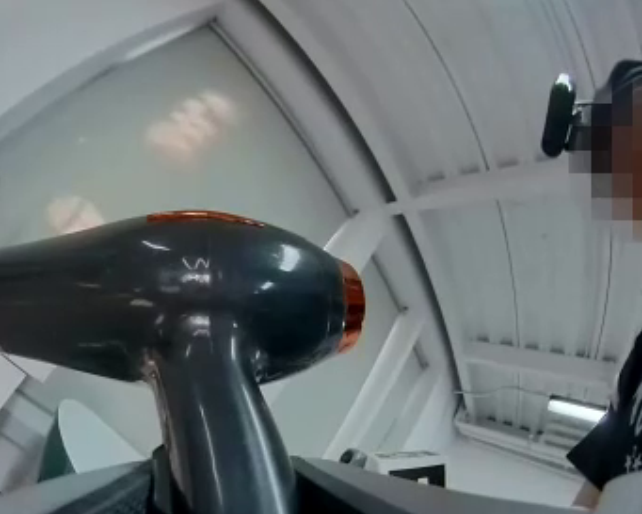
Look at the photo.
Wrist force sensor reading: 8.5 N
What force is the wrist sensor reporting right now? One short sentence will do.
The wrist force sensor is reading 8.5 N.
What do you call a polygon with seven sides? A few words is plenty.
A heptagon
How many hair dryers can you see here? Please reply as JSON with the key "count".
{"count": 1}
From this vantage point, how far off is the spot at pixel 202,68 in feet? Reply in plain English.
The spot at pixel 202,68 lies at roughly 4.7 ft from the camera.
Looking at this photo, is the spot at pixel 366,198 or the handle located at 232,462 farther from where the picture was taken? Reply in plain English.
Checking the spot at pixel 366,198 against the handle located at 232,462, the farther from the camera turns out to be the spot at pixel 366,198.
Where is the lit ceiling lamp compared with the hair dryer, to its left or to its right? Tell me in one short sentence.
The lit ceiling lamp is to the right of the hair dryer.
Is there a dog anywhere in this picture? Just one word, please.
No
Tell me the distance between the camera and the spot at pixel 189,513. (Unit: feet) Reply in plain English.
Measured from the camera, the spot at pixel 189,513 is 0.2 ft away.
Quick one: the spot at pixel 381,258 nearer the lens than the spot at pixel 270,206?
No.
